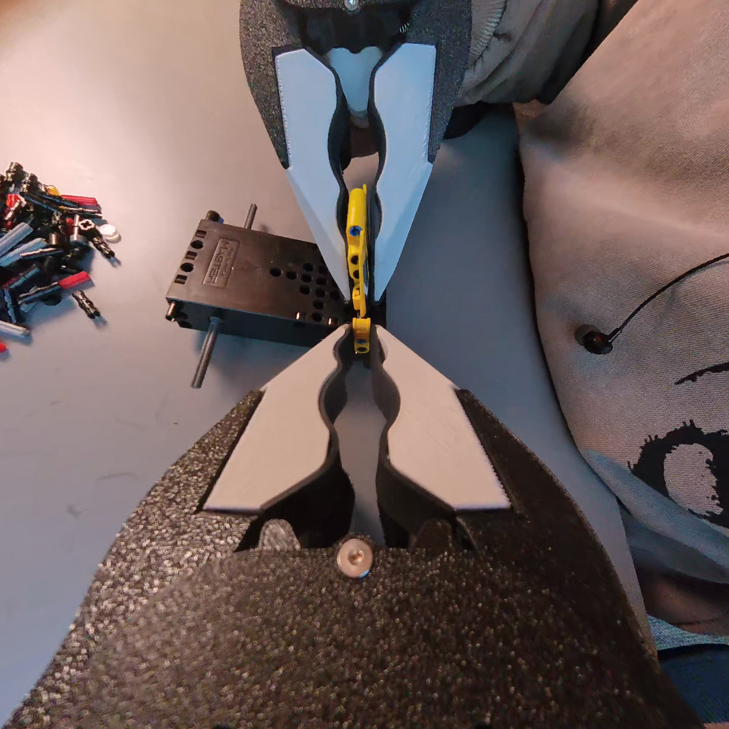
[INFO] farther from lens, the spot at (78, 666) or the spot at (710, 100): spot at (710, 100)
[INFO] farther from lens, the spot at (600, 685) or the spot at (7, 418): spot at (7, 418)
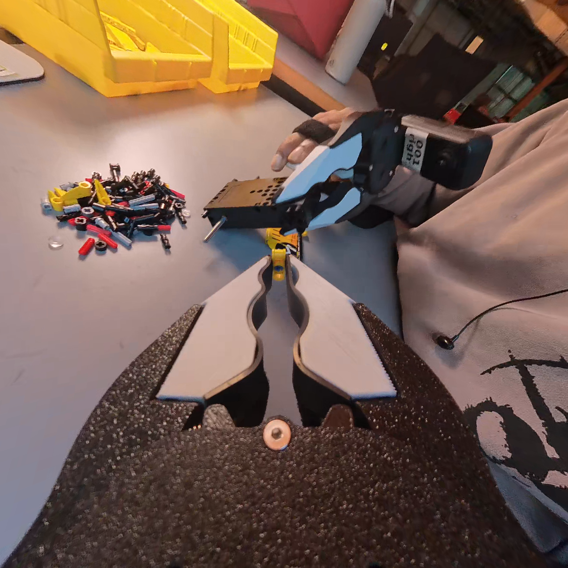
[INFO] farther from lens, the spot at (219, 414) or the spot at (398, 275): spot at (398, 275)
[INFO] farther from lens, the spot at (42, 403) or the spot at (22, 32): spot at (22, 32)
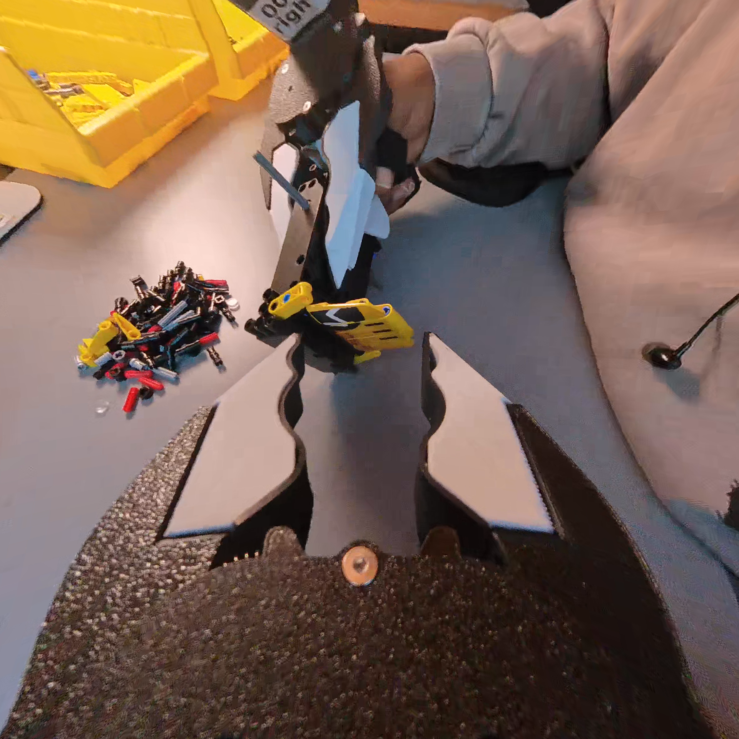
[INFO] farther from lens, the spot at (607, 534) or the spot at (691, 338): spot at (691, 338)
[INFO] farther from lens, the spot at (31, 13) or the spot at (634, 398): spot at (31, 13)
